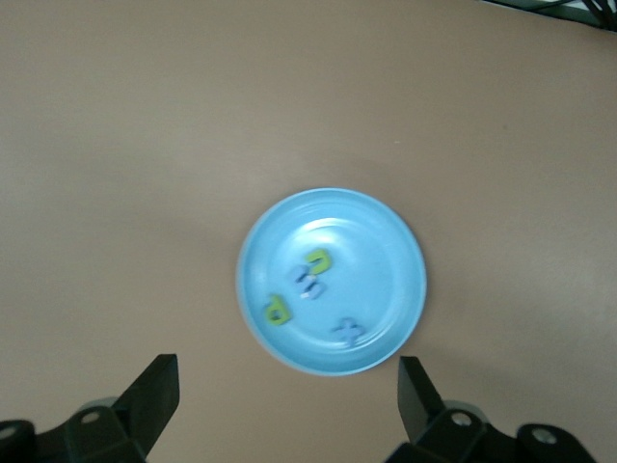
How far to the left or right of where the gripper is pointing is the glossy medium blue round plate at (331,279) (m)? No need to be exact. 0.03 m right.
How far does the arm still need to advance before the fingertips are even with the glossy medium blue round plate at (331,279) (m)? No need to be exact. 0.25 m.
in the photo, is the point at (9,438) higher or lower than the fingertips Lower.
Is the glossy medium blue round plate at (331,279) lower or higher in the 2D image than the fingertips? Higher.
